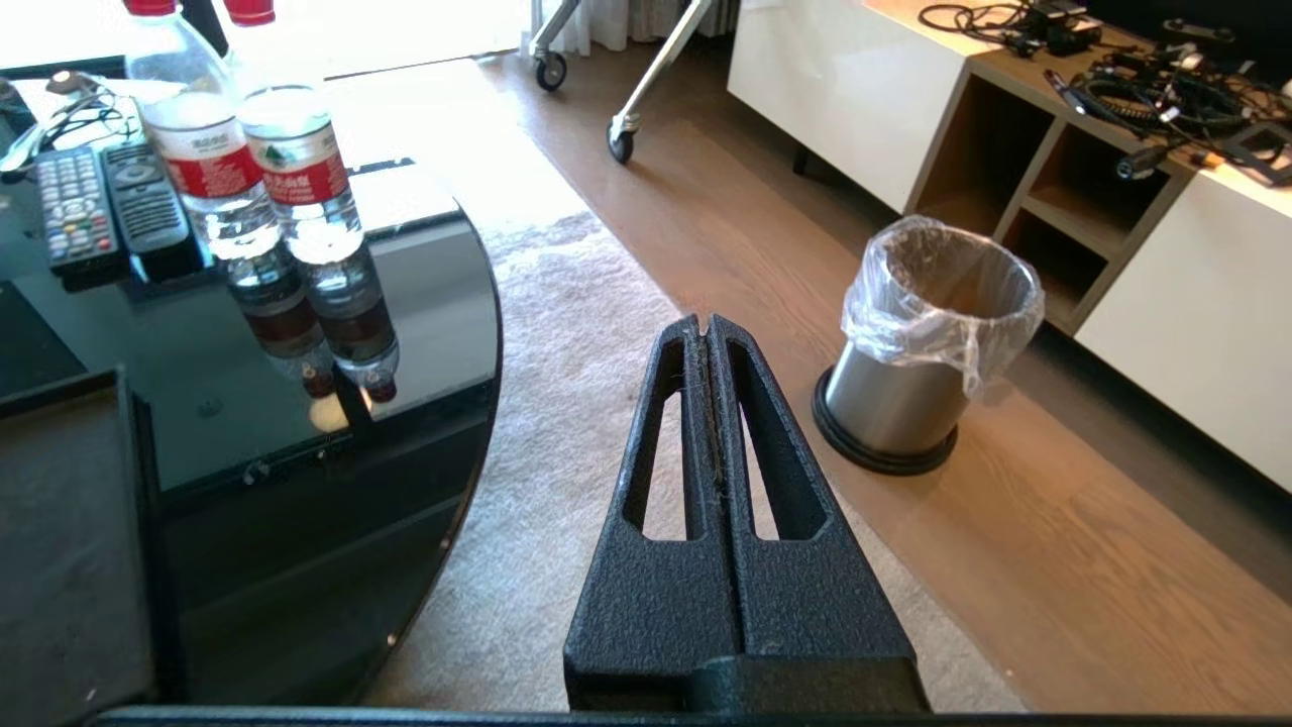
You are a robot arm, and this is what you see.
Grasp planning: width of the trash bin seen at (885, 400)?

18.9 centimetres.

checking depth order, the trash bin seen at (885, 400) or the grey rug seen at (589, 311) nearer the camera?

The trash bin.

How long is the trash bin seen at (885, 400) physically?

36.2 centimetres.

